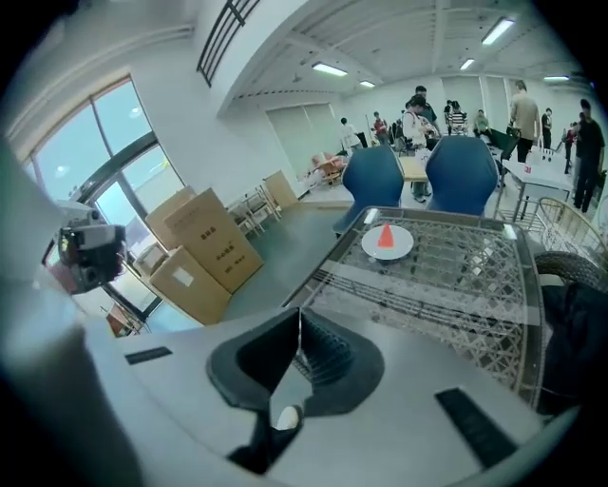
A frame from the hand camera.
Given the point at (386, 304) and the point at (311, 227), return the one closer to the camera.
The point at (386, 304)
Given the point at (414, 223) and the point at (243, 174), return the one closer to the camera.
The point at (414, 223)
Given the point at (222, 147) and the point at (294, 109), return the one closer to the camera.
The point at (222, 147)
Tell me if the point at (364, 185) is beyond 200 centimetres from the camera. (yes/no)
No
